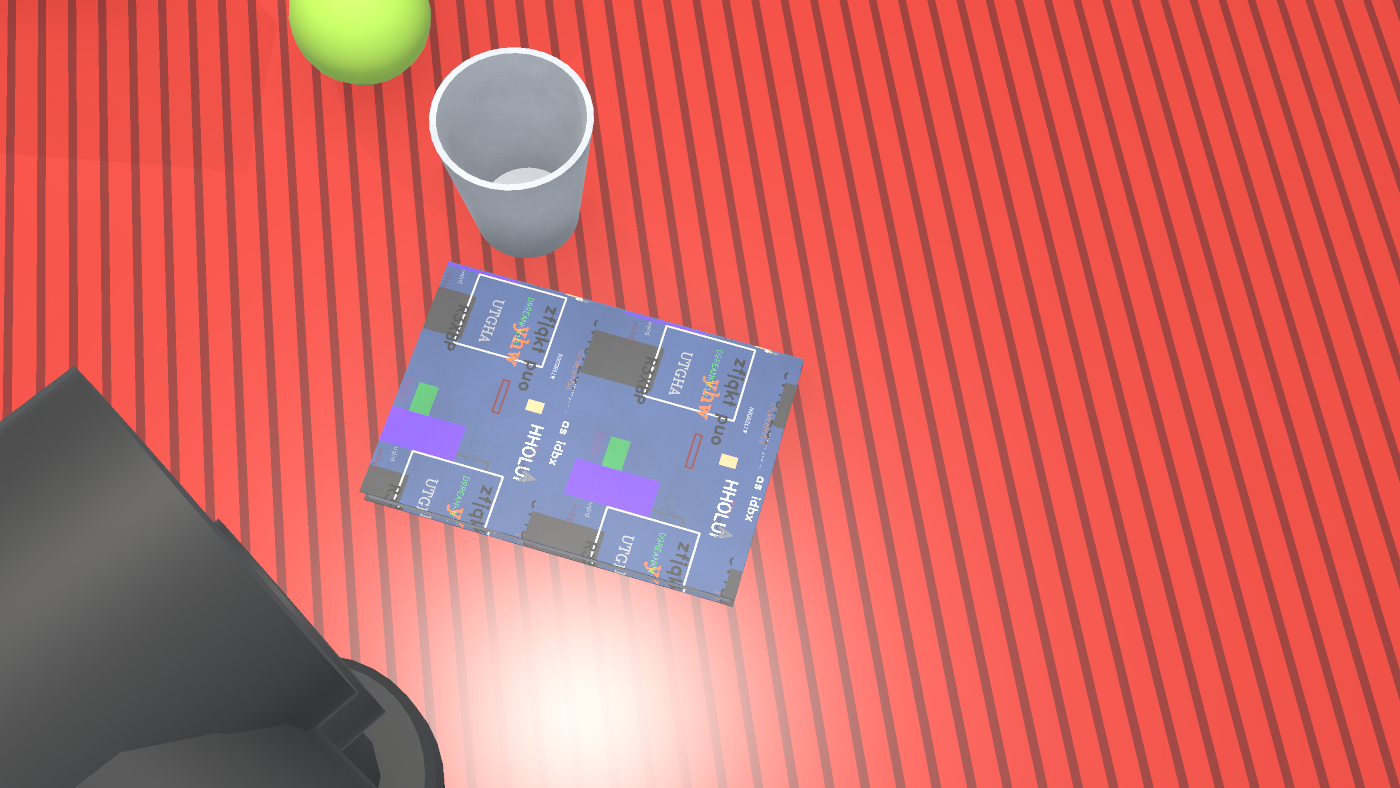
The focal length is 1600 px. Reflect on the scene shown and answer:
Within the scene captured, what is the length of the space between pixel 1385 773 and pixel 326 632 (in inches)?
18.35

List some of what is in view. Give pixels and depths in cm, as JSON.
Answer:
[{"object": "cup", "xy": [516, 142], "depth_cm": 77.1}]

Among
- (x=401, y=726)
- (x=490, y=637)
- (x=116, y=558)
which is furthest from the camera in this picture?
(x=490, y=637)

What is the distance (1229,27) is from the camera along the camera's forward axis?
83.2 cm

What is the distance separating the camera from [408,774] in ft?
2.141

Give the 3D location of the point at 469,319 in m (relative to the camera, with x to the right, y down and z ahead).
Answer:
(-0.108, -0.035, 0.750)

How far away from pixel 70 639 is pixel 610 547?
1.504 feet

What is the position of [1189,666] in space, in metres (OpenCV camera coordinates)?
(0.217, 0.121, 0.710)

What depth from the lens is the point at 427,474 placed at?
722 mm

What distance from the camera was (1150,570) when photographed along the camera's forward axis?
726 millimetres

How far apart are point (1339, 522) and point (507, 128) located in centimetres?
42.8

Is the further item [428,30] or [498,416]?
[428,30]

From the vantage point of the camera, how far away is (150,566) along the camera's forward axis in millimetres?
262

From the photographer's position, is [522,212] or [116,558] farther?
[522,212]

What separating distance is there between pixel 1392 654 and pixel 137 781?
0.606 metres

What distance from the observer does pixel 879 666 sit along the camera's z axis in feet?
2.321

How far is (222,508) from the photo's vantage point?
2.388 feet

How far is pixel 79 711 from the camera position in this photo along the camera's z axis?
0.258 metres
